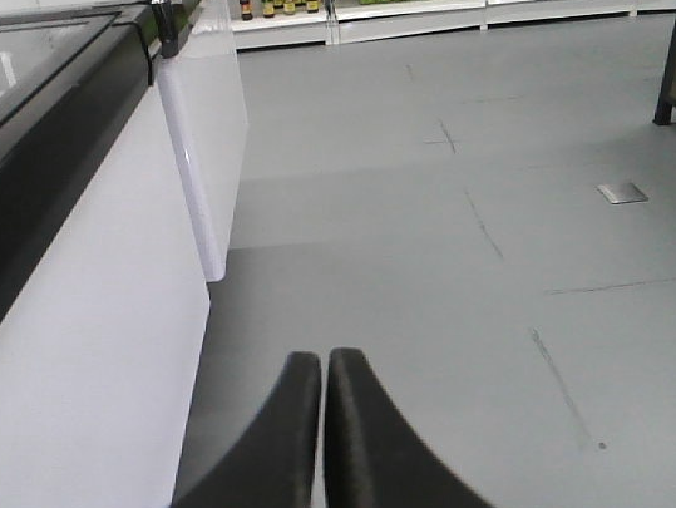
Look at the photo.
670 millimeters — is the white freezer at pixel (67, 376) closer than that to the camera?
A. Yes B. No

A. Yes

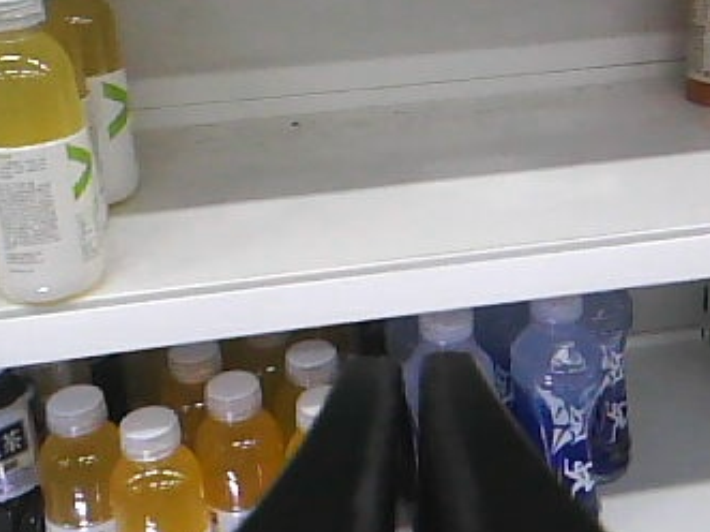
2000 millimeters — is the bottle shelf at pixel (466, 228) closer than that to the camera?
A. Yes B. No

A. Yes

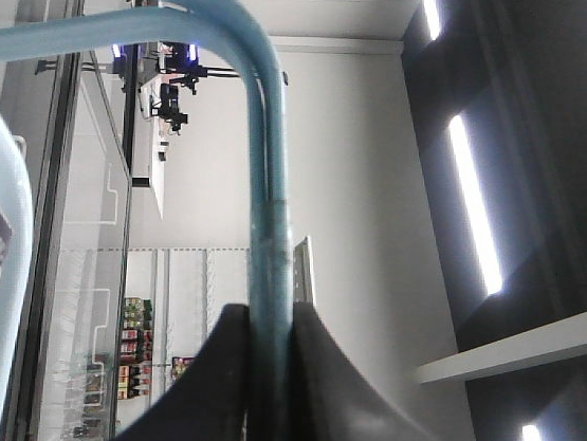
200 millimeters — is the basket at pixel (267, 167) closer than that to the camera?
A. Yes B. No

A. Yes

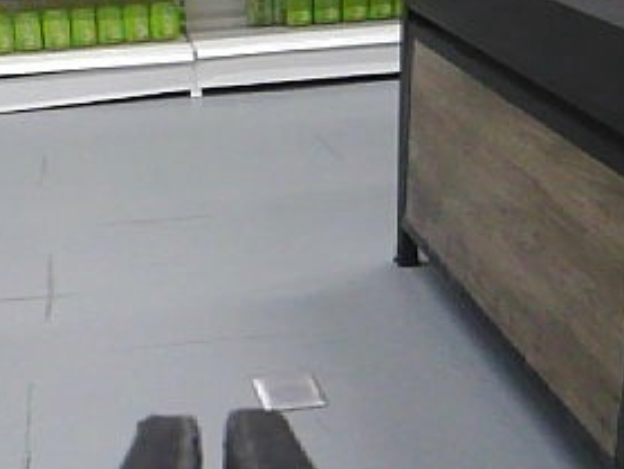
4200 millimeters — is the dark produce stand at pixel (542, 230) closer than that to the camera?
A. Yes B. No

A. Yes

